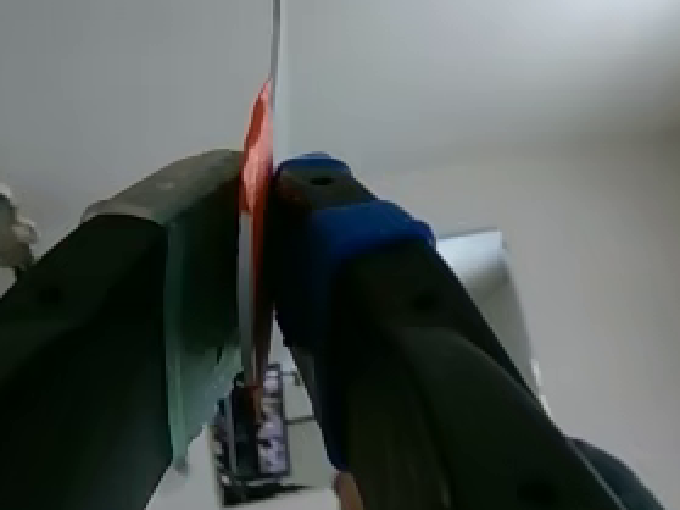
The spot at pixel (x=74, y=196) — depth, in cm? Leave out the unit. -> 223.2
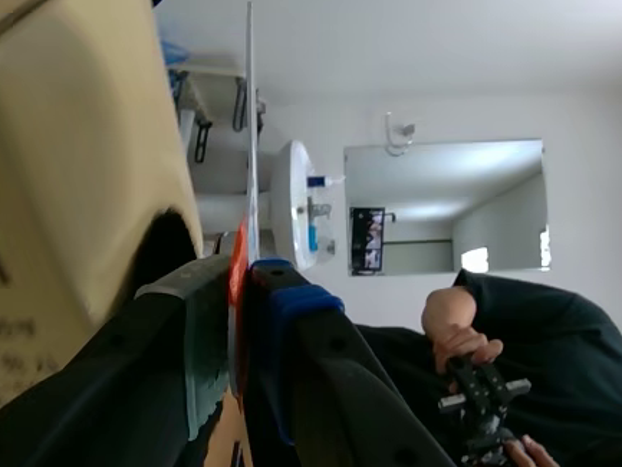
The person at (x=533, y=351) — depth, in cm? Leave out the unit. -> 100.9
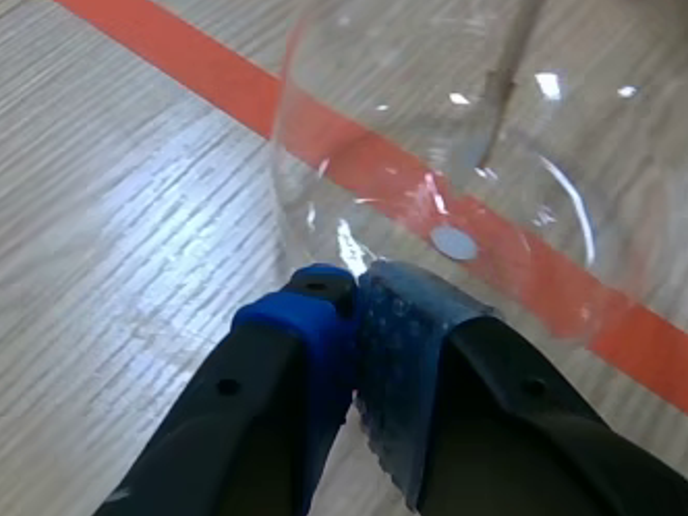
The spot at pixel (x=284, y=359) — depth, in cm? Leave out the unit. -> 11.3
